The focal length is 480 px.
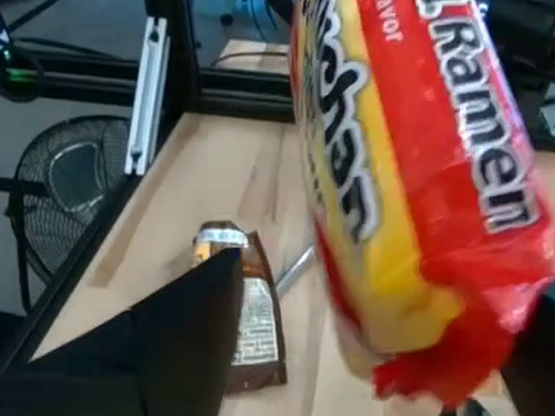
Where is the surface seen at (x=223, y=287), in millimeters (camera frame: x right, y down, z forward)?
(-10, 15, 90)

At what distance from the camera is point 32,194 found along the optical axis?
3.746 ft

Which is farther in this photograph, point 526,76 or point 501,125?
point 526,76

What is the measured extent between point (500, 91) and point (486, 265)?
0.089 ft

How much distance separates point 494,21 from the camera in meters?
0.410

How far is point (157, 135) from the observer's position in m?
0.496

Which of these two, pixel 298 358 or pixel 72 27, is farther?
pixel 72 27

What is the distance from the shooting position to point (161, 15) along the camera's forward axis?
46.9cm

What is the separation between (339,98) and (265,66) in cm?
54.7

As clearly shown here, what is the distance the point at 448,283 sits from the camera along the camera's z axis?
0.065m

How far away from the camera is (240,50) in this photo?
0.645 meters

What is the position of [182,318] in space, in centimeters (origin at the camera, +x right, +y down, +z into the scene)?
(-1.4, 1.6, 7.3)

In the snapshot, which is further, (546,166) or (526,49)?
(546,166)

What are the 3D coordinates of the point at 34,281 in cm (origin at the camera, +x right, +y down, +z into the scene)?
(-63.6, 19.4, 132.0)

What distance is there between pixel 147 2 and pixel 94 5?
274.6cm

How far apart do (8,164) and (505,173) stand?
2033 mm

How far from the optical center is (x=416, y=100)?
73 millimetres

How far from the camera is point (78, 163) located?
1078 mm

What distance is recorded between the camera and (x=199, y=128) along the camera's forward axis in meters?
0.522

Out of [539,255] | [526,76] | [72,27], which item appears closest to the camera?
[539,255]

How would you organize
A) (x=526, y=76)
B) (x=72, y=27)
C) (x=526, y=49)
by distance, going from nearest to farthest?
(x=526, y=49)
(x=526, y=76)
(x=72, y=27)

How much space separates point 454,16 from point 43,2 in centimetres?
333.5

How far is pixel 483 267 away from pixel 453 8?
0.044 m
